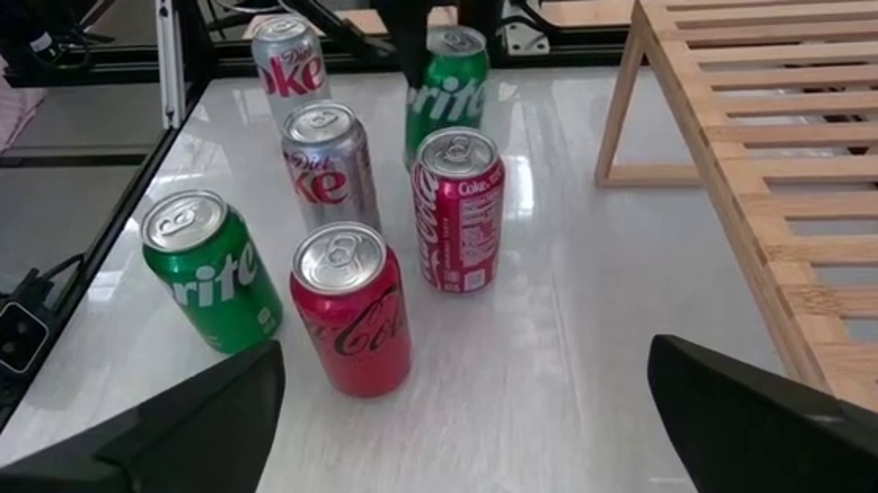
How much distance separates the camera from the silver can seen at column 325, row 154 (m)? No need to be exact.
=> 0.37
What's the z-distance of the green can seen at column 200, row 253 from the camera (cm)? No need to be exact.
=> 31
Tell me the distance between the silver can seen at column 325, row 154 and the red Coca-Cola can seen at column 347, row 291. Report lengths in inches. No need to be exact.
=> 5
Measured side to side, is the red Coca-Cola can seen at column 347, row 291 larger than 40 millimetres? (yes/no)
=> Yes
